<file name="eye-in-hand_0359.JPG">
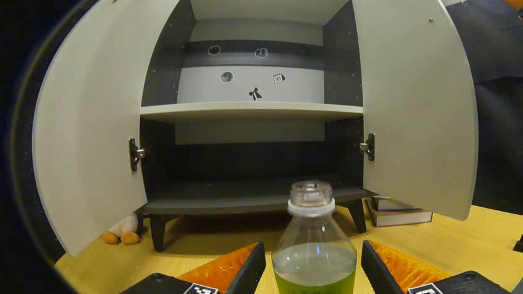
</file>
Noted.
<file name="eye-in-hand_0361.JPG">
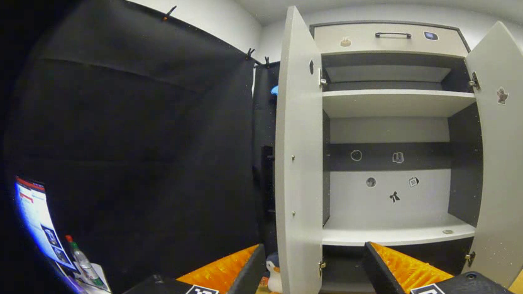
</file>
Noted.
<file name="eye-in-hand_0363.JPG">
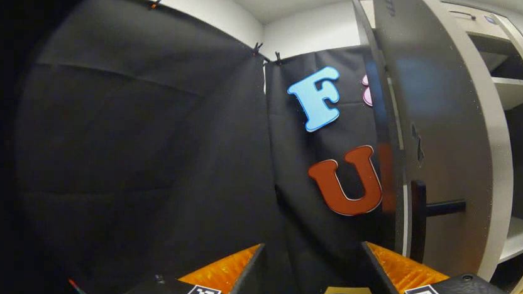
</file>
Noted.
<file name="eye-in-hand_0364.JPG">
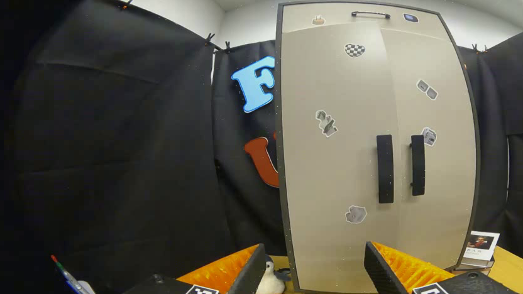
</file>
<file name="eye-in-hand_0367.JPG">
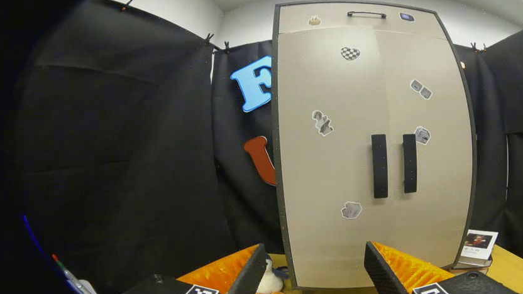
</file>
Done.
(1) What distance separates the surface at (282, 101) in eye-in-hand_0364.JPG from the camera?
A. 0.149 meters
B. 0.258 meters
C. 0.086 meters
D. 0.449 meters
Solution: D
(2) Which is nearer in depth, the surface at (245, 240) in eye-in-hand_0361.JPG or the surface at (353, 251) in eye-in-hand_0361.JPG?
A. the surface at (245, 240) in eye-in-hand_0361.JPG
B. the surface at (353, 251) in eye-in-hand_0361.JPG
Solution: B
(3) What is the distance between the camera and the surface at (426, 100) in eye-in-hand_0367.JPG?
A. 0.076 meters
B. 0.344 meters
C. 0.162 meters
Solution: B
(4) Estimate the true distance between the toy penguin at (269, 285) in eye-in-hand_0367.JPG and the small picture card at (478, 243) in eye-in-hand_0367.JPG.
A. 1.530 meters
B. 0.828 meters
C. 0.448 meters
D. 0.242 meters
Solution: B
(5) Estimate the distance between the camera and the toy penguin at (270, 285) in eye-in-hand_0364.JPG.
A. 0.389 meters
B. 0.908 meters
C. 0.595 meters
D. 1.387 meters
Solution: C
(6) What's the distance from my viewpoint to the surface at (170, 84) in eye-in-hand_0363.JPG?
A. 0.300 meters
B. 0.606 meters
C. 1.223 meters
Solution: B
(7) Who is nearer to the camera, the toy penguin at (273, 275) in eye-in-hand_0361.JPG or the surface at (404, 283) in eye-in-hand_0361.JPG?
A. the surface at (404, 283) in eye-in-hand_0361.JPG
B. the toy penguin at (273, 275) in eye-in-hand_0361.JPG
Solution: A
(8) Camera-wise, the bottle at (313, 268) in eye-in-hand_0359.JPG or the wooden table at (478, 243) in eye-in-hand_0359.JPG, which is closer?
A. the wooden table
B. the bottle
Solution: B
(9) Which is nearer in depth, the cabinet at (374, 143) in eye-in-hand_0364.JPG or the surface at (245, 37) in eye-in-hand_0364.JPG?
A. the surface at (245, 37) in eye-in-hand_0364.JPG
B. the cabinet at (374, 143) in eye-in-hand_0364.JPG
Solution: B
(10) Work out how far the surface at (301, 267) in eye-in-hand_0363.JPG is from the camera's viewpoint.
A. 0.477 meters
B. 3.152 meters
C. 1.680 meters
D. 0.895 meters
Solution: D
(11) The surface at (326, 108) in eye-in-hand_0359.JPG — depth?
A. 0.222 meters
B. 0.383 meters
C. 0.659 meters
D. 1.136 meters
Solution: B
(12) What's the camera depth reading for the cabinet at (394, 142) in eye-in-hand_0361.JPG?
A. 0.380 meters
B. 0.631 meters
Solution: B
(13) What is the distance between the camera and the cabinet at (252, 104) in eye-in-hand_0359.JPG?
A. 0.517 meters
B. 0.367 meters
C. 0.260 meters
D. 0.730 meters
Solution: B
